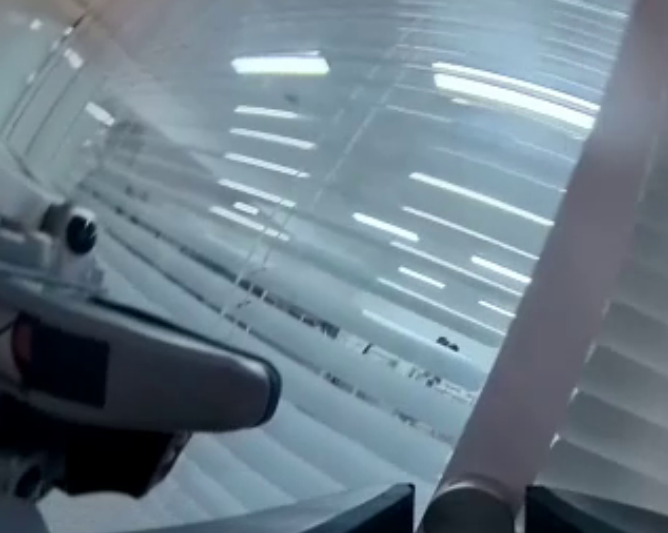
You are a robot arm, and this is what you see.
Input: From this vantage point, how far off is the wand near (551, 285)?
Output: approx. 0.099 meters
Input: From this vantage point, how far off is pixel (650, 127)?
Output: approx. 0.091 meters
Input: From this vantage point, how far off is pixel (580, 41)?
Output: approx. 0.185 meters
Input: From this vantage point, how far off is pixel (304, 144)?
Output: approx. 0.247 meters
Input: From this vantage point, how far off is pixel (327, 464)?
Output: approx. 0.158 meters
